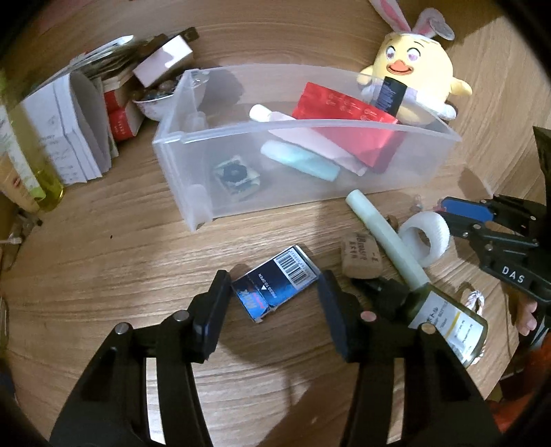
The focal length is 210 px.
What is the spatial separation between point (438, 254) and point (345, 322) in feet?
0.315

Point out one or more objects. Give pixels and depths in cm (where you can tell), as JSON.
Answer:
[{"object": "blue card box", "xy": [276, 287], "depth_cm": 12.0}, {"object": "clear plastic bin", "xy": [344, 179]}]

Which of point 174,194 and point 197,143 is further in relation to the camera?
point 174,194

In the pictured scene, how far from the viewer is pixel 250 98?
222 mm

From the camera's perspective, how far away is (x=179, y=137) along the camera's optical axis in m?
0.088

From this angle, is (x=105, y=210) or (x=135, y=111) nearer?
(x=105, y=210)

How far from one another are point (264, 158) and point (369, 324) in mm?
99

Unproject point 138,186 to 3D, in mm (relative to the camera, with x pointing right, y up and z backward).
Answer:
(-133, 35, -174)

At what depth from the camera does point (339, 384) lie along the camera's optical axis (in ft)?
0.298

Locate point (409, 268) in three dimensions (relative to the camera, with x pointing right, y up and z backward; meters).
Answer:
(0.095, -0.033, -0.125)

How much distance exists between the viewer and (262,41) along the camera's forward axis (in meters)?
0.240

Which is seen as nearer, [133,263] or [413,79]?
[133,263]

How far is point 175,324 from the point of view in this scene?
0.223 feet

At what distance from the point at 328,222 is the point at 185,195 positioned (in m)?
0.105

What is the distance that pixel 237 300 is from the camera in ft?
0.397

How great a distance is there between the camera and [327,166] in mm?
137

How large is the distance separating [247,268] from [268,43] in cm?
33.3

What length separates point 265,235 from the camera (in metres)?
0.150
